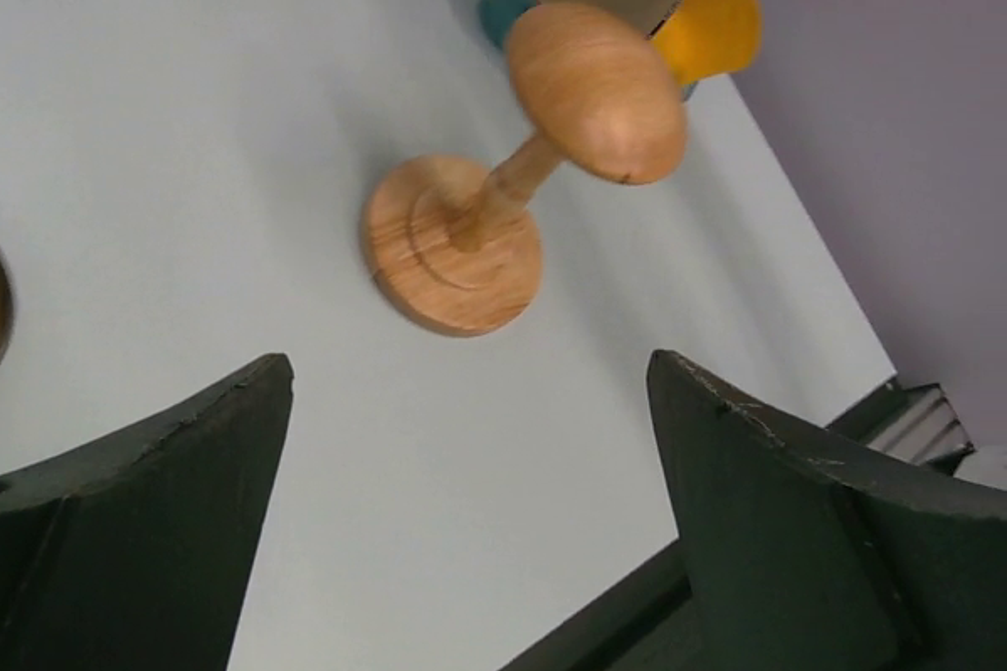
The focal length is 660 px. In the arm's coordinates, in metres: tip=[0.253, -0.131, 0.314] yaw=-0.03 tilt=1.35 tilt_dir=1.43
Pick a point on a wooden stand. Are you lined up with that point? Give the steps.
Wooden stand: pixel (486, 200)
Spot straight below the gripper: (249, 514)
Offset right in the image: about 0.125 m
Offset up in the image: about 0.214 m
Image right, in the arm's axes = (cos(yaw), sin(yaw)) = (cos(-0.03), sin(-0.03)) = (1.000, -0.030)
Image up, in the arm's axes = (-sin(yaw), cos(yaw)) = (0.030, 1.000)
Move = offset right * image right + offset up * image up = 0.125 * (1.000, -0.030) + 0.214 * (0.030, 1.000) = (0.131, 0.210) m
Target = tip + move = (0.253, -0.131) + (0.131, 0.210) = (0.384, 0.079) m
Distance to move = sqrt(0.131^2 + 0.210^2) = 0.248 m
Lined up (within 0.02 m)? 0.248 >= 0.02, so no
